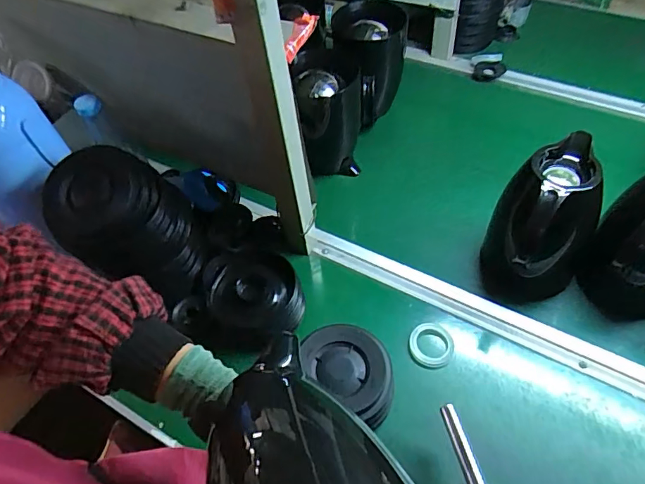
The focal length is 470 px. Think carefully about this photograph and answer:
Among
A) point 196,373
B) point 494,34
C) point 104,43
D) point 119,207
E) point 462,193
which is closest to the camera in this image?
point 196,373

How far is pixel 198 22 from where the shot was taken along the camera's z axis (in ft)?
1.75

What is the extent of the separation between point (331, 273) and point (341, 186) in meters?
0.17

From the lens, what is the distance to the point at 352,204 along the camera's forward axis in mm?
769

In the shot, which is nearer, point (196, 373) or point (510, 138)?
point (196, 373)

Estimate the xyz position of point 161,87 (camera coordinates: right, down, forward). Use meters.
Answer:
(-0.222, -0.213, 0.648)

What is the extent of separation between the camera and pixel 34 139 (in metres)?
0.56

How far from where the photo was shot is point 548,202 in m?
0.51

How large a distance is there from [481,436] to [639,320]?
25.9 centimetres

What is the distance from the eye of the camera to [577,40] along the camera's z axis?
2.997ft

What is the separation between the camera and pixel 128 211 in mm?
544

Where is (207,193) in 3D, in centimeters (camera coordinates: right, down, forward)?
(-18.3, -7.7, 74.9)

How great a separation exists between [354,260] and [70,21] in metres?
0.51

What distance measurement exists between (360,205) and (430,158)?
150mm

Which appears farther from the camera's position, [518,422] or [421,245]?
[421,245]

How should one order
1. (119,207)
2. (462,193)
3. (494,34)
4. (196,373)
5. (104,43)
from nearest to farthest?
(196,373)
(119,207)
(104,43)
(462,193)
(494,34)

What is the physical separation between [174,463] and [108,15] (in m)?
0.54

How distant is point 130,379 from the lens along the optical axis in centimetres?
38.8

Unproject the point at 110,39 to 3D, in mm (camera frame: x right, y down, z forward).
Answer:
(-279, -268, 620)

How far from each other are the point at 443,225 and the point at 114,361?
0.50 metres

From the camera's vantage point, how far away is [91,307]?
37.9cm

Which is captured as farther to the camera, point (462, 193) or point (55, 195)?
point (462, 193)

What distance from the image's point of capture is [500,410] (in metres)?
0.56
